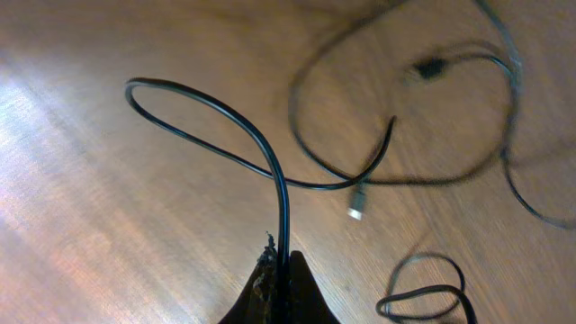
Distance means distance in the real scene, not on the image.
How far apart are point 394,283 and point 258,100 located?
21.9 cm

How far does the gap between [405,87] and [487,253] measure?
7.41 inches

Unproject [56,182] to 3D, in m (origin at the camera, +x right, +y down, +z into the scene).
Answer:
(-0.190, 0.016, 0.237)

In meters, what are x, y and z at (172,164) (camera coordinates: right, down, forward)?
(-0.096, 0.001, 0.240)

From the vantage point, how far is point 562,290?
306 millimetres

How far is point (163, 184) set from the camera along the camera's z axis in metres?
0.244

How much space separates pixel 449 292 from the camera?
0.969ft

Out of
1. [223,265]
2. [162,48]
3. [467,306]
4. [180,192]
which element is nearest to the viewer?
[162,48]

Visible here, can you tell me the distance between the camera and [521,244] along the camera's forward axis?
0.944ft

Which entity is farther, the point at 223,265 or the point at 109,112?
the point at 223,265

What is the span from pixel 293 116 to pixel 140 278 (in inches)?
7.91

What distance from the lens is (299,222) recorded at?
26.2 centimetres

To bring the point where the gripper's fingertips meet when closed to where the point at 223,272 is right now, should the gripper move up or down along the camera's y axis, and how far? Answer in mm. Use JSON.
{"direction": "down", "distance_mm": 67}

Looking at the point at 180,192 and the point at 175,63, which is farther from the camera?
the point at 180,192

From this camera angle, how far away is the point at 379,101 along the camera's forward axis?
0.241 metres

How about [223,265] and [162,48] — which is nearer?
[162,48]

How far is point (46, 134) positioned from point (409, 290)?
35.1cm

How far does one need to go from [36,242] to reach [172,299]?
0.125 m

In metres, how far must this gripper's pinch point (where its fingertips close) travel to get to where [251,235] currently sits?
0.173

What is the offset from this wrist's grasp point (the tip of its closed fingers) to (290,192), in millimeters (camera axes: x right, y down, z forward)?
(2, -8, 159)

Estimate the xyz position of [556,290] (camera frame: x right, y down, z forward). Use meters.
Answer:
(0.282, 0.134, 0.305)

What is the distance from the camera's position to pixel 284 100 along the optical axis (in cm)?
23.5

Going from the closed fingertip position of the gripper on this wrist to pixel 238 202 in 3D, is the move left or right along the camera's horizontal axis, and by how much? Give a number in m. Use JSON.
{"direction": "left", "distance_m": 0.043}

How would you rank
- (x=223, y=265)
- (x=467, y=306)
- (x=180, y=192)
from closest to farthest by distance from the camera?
(x=180, y=192), (x=223, y=265), (x=467, y=306)

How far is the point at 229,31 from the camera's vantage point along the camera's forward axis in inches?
8.63

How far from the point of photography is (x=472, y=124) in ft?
0.830

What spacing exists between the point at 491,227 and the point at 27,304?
438 millimetres
